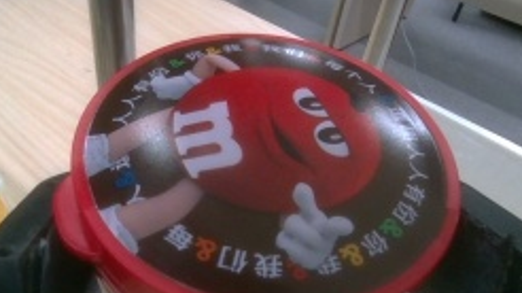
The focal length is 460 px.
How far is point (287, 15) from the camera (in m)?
2.05
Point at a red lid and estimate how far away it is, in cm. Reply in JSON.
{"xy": [257, 200], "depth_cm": 7.1}
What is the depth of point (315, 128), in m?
0.08
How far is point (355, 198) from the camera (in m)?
0.07
